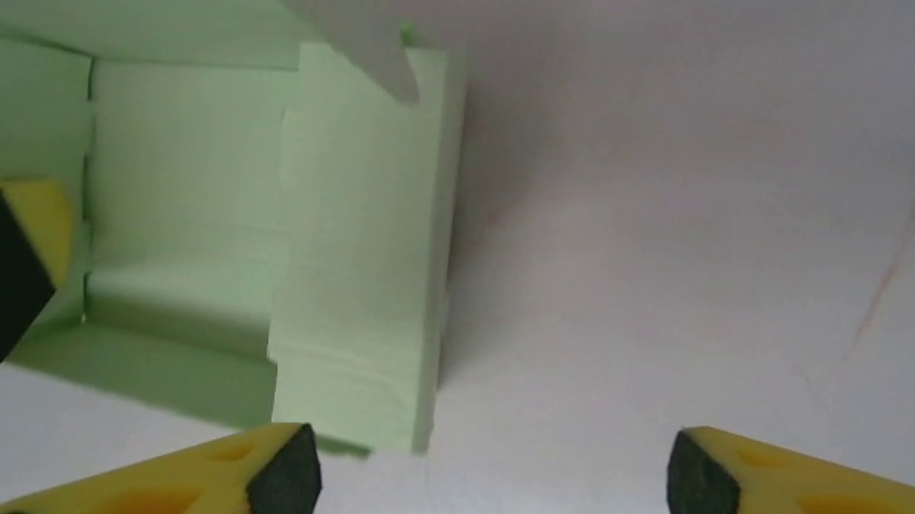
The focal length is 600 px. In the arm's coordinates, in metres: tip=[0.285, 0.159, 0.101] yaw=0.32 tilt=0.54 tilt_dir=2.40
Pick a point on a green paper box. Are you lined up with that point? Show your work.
Green paper box: at (241, 128)
Spot straight below the gripper: (573, 355)
Error right in the image ≈ -0.113 m
Error up in the image ≈ 0.071 m
Image right, in the arm's axes = (cos(yaw), sin(yaw)) = (cos(0.32), sin(0.32)) = (0.949, 0.315)
Image up, in the arm's axes = (-sin(yaw), cos(yaw)) = (-0.315, 0.949)
Move = error right * image right + error up * image up = -0.113 * (0.949, 0.315) + 0.071 * (-0.315, 0.949) = (-0.130, 0.032) m
New position = tip + move = (0.285, 0.159) + (-0.130, 0.032) = (0.155, 0.191) m
Distance to move = sqrt((-0.130)^2 + 0.032^2) = 0.134 m
Lined up (within 0.02 m)? 0.134 >= 0.02, so no
